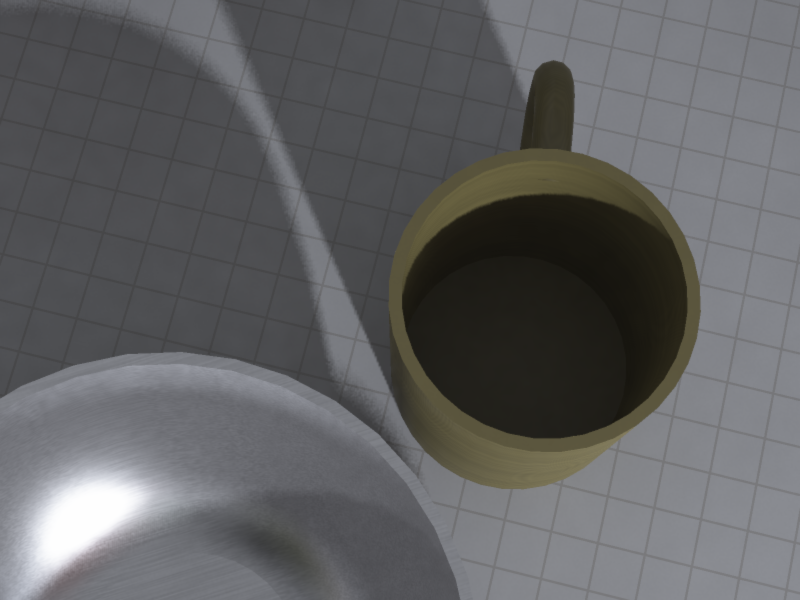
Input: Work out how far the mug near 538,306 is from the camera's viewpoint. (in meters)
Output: 0.396
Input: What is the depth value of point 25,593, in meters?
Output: 0.370
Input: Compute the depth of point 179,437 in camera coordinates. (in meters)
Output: 0.367
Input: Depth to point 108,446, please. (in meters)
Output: 0.365
